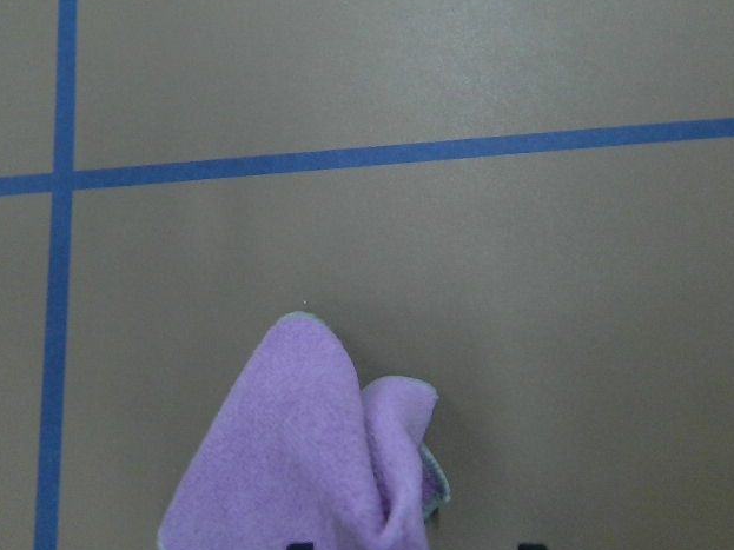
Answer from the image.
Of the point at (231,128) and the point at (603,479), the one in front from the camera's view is the point at (603,479).
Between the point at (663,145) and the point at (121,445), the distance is 293 millimetres.
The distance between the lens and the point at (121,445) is 243 millimetres.
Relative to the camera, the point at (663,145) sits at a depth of 269 millimetres.
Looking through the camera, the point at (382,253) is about 259 millimetres away.
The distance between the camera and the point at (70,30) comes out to 288 millimetres.
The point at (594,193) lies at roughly 264 millimetres from the camera.
